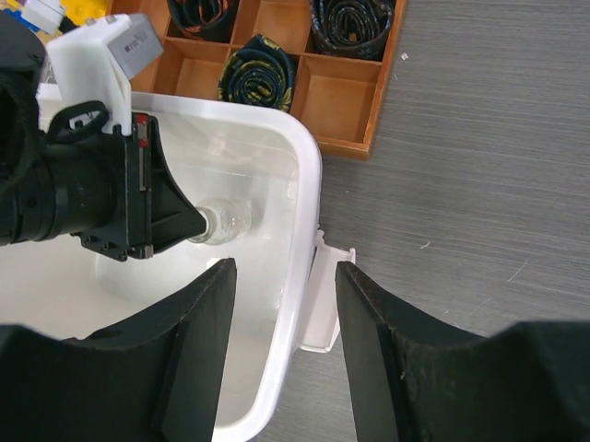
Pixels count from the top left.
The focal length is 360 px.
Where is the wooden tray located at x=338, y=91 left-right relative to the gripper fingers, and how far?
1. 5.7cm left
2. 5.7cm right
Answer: 2. 5.7cm right
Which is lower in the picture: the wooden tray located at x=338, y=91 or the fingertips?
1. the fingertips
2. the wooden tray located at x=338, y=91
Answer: 1. the fingertips
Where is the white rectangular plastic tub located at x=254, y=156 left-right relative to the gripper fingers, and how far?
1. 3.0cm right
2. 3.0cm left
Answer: 2. 3.0cm left
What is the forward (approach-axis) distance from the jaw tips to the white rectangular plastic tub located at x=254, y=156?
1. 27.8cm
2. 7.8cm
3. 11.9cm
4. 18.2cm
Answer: 4. 18.2cm
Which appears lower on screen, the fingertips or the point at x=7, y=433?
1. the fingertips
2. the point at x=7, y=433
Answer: 2. the point at x=7, y=433
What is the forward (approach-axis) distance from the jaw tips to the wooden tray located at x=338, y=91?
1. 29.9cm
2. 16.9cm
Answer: 1. 29.9cm
